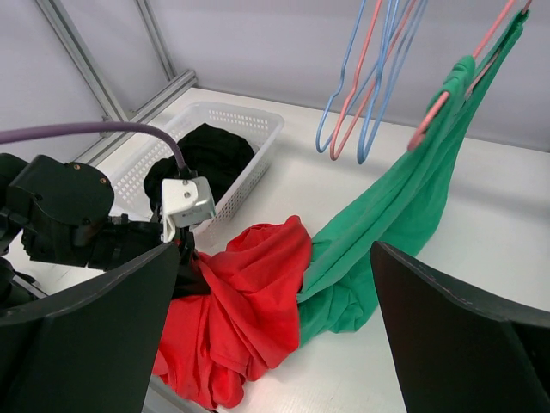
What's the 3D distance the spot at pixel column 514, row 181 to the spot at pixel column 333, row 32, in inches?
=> Approximately 19.4 inches
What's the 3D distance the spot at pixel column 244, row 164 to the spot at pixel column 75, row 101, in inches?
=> Approximately 20.5 inches
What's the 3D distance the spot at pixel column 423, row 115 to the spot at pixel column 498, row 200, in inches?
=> Approximately 10.9 inches
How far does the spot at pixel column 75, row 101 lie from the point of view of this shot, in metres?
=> Approximately 0.859 metres
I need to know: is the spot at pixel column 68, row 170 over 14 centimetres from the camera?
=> Yes
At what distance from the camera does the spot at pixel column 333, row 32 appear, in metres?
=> Approximately 0.758 metres
